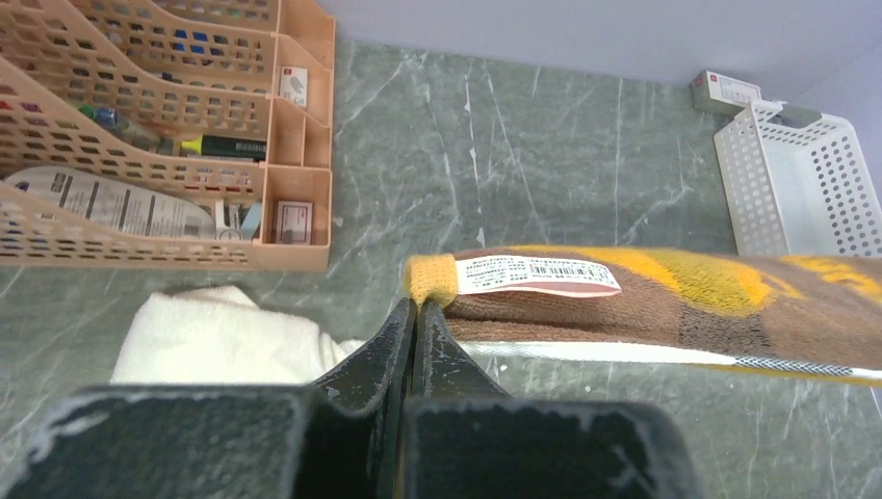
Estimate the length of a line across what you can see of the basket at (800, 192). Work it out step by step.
Actual size ≈ 22.8 cm
Edge pixels: (723, 178), (870, 178)
Size in the image = 870 - 723 = 147 px
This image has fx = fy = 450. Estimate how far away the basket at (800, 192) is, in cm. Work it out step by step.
Depth = focal length × actual size / size in the image = 450 × 22.8 / 147 = 69.8 cm
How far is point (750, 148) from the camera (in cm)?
67.0
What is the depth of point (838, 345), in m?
0.164
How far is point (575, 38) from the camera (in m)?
0.655
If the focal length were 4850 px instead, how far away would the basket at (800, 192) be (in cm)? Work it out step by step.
Depth = focal length × actual size / size in the image = 4850 × 22.8 / 147 = 752.2 cm
